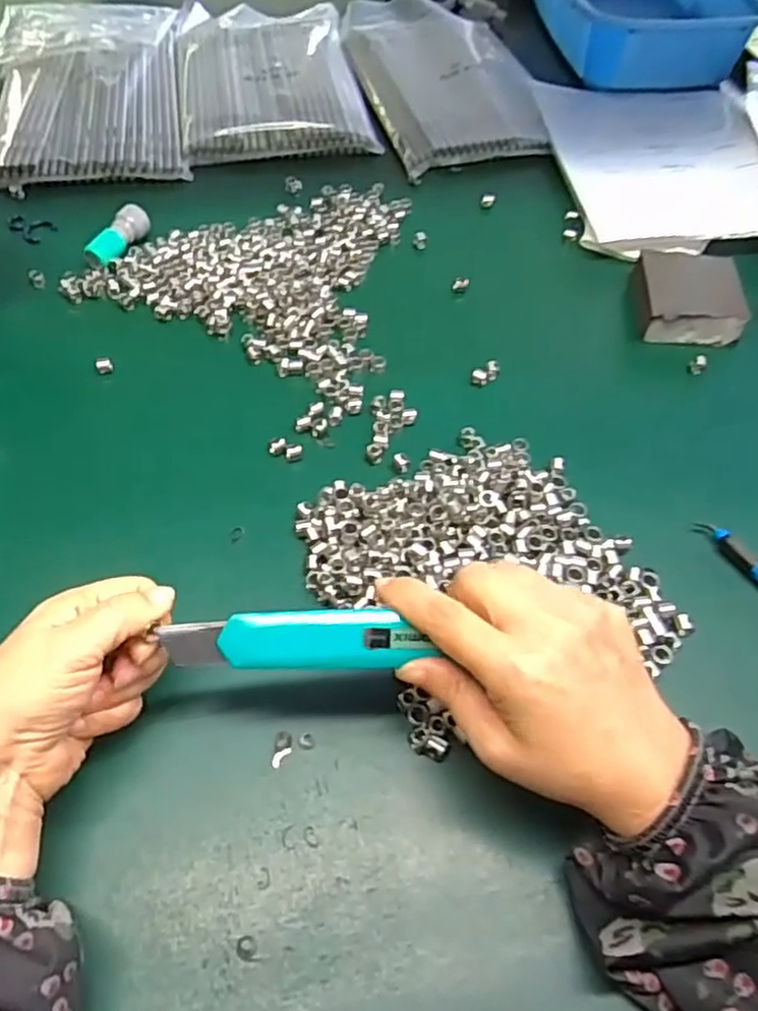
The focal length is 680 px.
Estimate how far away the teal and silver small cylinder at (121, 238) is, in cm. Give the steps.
Opposite edges: (144, 210), (97, 261)
Real size ~ 5.6 cm
Size in pixels = sqrt((144 - 97)**2 + (261 - 210)**2) = 69 px
Distance from the camera = focal length * real size / size in pixels = 680 * 5.6 / 69 = 55.2 cm
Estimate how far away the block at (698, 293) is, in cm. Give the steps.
Opposite edges: (636, 302), (748, 302)
Real size ~ 8.4 cm
Size in pixels = 748 - 636 = 112 px
Distance from the camera = focal length * real size / size in pixels = 680 * 8.4 / 112 = 51.0 cm
